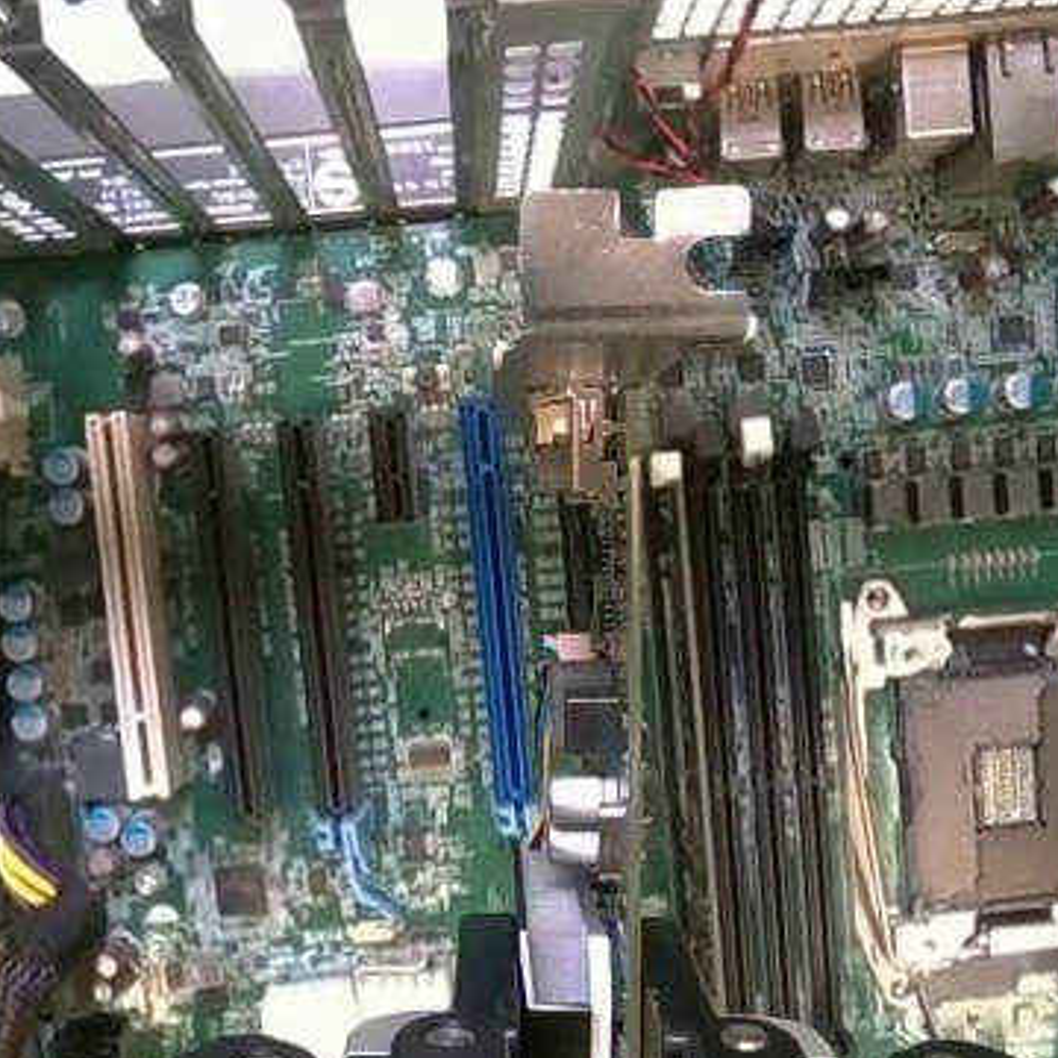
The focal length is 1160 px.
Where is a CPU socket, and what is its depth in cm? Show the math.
Pixel: (991, 715)
Endpoints: (993, 616), (1023, 950)
Size in the image = sqrt((1023 - 993)^2 + (950 - 616)^2) = 335 px
Actual size ≈ 7.8 cm
Depth = focal length * actual size / size in the image = 1160 * 7.8 / 335 = 27.0 cm
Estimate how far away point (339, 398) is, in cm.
26.4
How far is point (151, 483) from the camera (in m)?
0.262
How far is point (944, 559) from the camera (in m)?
0.267
